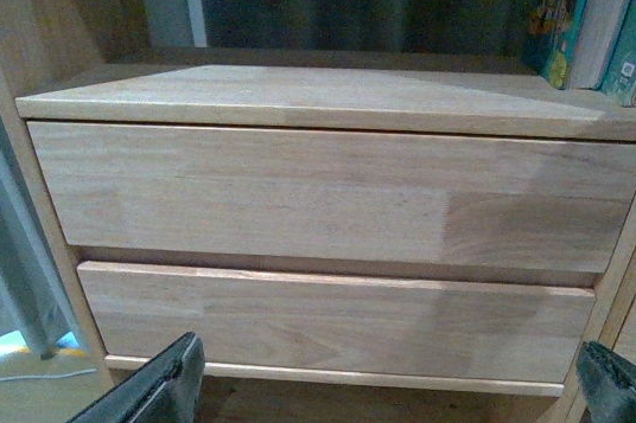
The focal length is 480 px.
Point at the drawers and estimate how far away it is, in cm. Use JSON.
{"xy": [324, 196], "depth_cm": 43.5}
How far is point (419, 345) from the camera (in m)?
0.53
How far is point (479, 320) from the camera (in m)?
0.50
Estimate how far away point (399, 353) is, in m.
0.53
